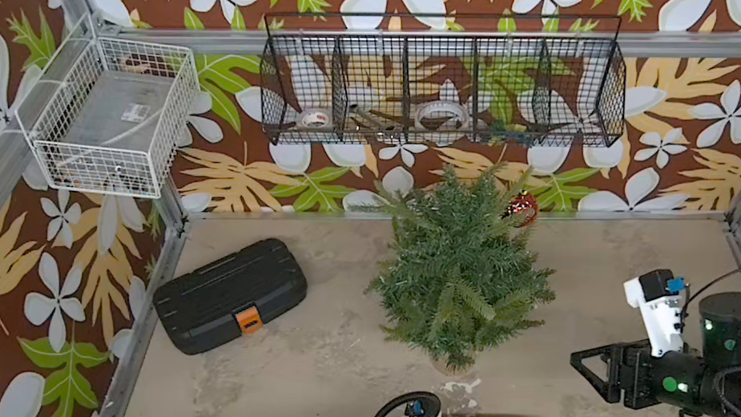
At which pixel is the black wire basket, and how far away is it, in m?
(339, 77), 0.981 m
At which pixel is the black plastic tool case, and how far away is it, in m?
(214, 302), 1.024 m
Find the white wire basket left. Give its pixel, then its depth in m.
(106, 117), 0.872 m
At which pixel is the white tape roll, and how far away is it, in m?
(442, 114), 1.002 m
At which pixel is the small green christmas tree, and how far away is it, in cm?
(457, 277), 77.3 cm
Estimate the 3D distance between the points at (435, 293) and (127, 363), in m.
0.642
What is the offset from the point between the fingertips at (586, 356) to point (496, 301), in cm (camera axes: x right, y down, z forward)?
-10.0, -6.4, 9.7
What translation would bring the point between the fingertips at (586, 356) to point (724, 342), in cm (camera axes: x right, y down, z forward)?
7.8, -3.7, -18.0
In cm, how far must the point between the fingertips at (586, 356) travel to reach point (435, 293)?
20.6
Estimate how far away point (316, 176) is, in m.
1.201
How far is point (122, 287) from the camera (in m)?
1.069
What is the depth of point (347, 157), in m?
1.163
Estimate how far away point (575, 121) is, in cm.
110.6
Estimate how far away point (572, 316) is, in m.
1.079
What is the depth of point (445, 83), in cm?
100.9
